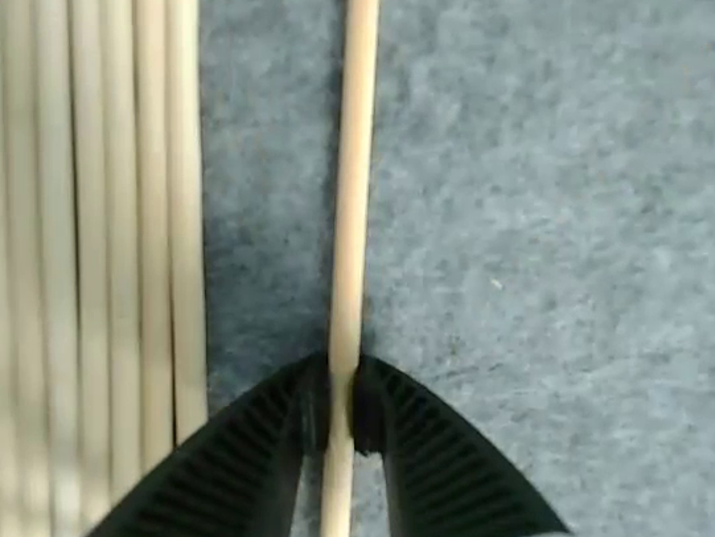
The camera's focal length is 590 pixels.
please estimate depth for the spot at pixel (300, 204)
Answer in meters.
0.142 meters
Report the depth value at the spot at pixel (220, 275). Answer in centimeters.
14.7 centimeters
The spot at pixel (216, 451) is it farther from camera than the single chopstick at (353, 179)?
no
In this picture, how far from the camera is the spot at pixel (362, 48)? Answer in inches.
5.1 inches
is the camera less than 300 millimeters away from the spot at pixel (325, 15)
yes
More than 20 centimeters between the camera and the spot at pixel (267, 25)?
no
